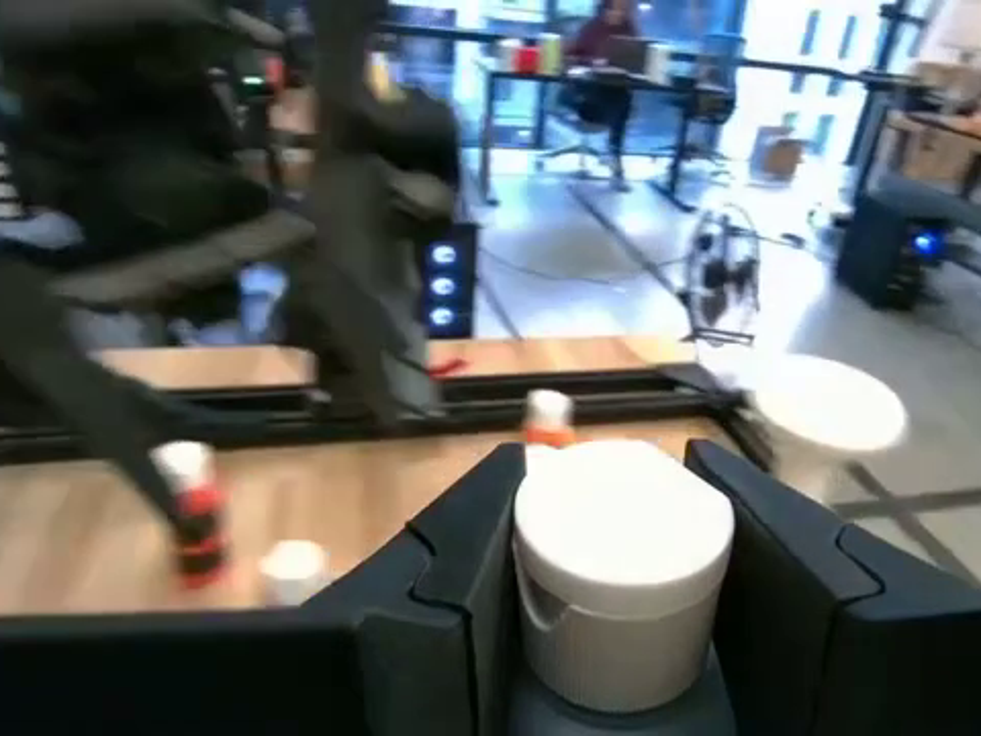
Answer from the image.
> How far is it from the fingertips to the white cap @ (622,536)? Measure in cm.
3.2
